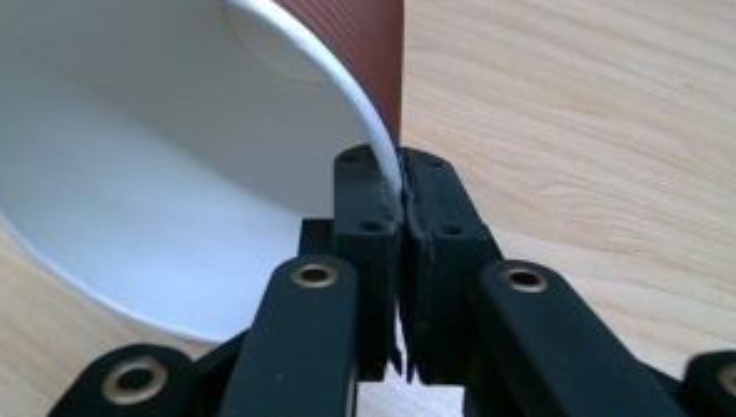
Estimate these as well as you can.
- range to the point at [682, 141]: 0.31m
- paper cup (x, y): [190, 111]
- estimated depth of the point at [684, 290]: 0.25m
